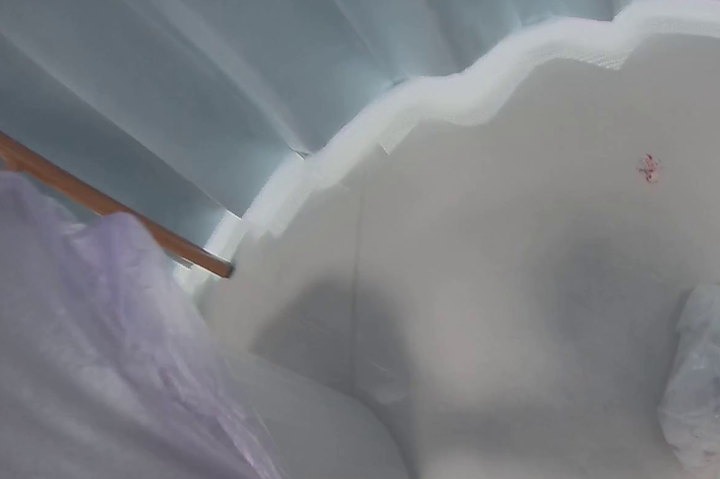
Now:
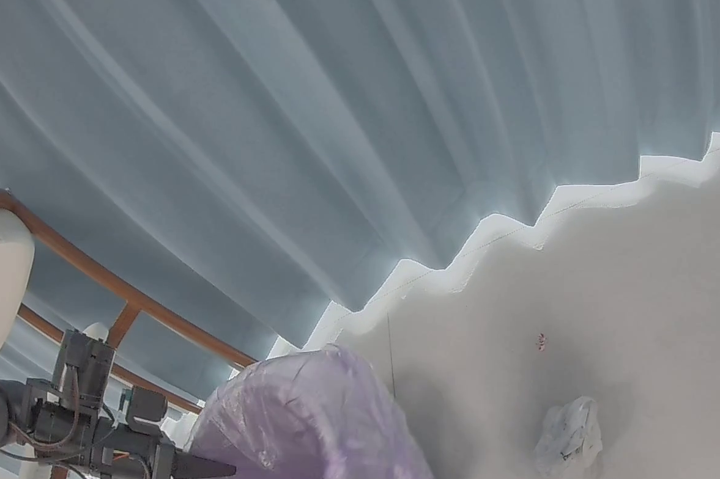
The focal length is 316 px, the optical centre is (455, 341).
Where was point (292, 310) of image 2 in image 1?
[234, 165]
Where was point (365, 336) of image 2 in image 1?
[328, 192]
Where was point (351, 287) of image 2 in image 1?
[308, 108]
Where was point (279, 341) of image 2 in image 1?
[226, 216]
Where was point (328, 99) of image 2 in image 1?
out of view
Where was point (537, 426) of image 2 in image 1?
[659, 329]
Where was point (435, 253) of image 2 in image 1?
[447, 41]
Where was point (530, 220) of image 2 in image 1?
[605, 14]
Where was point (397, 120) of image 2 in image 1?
out of view
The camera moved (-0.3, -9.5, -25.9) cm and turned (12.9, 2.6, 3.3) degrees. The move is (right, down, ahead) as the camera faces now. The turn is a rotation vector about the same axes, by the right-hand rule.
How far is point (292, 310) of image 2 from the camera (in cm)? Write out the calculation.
In image 1: (234, 165)
Lens distortion: too large to triangulate
Depth by eye ≈ 67.6 cm
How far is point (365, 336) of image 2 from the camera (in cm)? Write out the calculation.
In image 1: (328, 192)
Lens distortion: too large to triangulate
Depth by eye ≈ 68.3 cm
